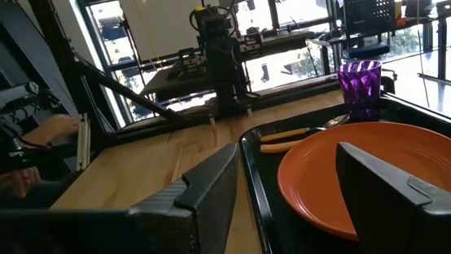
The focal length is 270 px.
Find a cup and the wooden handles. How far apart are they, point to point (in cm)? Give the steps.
Cup: at (358, 86), depth ≈ 56.5 cm
Wooden handles: at (279, 135), depth ≈ 56.5 cm
Gap across the image ≈ 19.8 cm
Depth gap = 56.5 - 56.5 = 0.0 cm
Total distance = √(gap across the image² + depth gap²) = √(19.8² + 0.0²) = 19.8 cm
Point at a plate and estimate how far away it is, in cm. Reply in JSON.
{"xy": [431, 156], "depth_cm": 37.0}
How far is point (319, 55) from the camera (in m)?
3.24
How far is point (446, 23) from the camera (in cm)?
285.3
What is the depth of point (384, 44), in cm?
337.6
